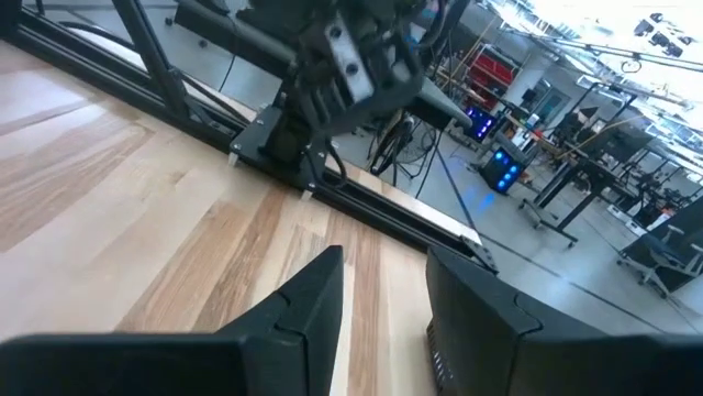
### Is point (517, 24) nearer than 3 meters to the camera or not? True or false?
False

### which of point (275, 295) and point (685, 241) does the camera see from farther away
Point (685, 241)

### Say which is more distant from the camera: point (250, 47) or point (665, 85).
Point (665, 85)

